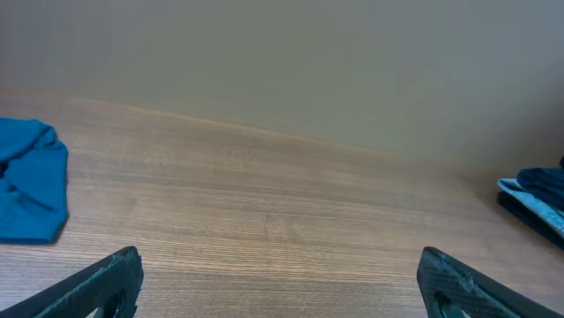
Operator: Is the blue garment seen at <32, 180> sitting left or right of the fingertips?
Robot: Confirmed: left.
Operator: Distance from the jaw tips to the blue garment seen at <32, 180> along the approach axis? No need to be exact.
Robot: Estimated 8 in.
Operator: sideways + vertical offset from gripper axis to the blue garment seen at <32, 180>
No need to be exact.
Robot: The gripper should go 11 in to the left and 4 in down.
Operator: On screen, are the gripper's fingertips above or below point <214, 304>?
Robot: The gripper's fingertips appear above point <214, 304> in the image.
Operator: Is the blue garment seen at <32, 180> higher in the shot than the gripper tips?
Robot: Yes.
